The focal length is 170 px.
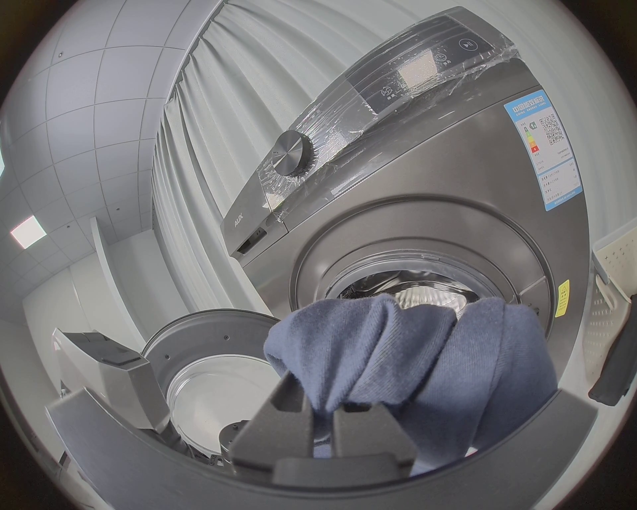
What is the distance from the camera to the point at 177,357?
23.5cm

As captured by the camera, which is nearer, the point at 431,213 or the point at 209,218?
the point at 431,213

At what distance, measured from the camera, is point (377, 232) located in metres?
0.20

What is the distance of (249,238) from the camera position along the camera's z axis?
1.067 feet

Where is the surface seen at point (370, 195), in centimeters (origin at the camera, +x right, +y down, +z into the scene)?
(5.8, -6.6, 18.3)

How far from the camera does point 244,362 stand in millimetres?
279

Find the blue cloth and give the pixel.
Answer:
(398, 359)

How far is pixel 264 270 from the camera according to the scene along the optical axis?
35.2cm

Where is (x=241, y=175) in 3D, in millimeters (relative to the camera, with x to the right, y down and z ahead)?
(-427, -438, 851)

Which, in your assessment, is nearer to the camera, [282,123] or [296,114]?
[296,114]

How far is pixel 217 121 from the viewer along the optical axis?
808 mm

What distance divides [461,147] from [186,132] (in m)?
1.81

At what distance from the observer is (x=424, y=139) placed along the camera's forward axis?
5.10 inches

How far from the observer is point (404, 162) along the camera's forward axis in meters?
0.15

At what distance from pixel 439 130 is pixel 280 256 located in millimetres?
285

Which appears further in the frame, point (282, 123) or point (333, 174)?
point (282, 123)

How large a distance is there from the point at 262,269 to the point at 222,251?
40.88 inches

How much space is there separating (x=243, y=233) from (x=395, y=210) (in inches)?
10.68
